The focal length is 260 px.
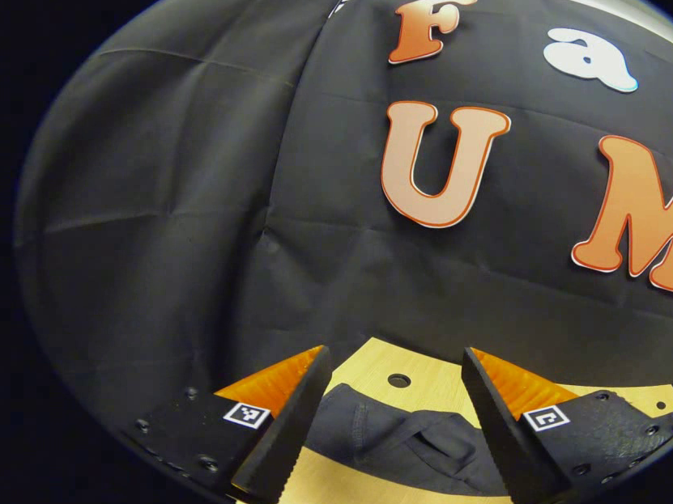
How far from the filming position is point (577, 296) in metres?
0.358

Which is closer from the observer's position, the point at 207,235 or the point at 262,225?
the point at 207,235

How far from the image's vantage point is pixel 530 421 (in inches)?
1.99

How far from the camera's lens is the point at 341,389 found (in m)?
0.514

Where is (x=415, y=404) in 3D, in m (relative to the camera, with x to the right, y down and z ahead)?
(0.152, 0.398, 0.473)

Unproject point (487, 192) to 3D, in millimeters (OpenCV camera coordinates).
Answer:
(304, -139, 452)

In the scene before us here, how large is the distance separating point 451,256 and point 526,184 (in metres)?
0.255

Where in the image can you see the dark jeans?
(399, 443)

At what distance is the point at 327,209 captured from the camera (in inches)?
28.29

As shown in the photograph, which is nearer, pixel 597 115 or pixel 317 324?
pixel 597 115

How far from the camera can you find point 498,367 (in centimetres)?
9.9

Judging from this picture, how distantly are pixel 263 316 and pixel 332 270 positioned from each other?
29.0 centimetres

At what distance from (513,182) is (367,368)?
60.9 cm

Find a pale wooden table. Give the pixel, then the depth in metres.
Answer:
[440,374], 0.586 metres

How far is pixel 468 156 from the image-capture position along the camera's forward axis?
1.437ft

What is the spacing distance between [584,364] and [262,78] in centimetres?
122.2

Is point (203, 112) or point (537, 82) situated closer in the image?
point (537, 82)

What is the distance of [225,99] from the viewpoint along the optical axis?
510 millimetres

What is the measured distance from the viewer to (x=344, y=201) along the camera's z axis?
70.8cm
